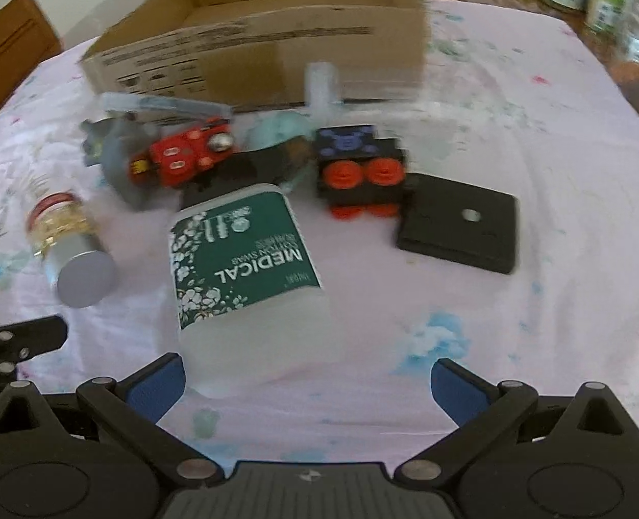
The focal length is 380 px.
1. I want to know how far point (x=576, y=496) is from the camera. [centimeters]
The depth of point (x=576, y=496) is 4.0 centimeters.
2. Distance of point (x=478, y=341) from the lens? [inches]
Point (x=478, y=341) is at a depth of 6.7 inches.
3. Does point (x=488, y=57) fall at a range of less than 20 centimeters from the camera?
no
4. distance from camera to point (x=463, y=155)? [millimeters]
From the viewpoint of this photo, point (x=463, y=155) is 232 millimeters away.
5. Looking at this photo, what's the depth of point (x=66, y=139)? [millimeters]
In this image, the depth of point (x=66, y=139) is roughly 284 millimeters.
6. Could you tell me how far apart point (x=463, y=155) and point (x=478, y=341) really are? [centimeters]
The Euclidean distance from point (x=463, y=155) to point (x=478, y=341) measures 12.6 centimeters.
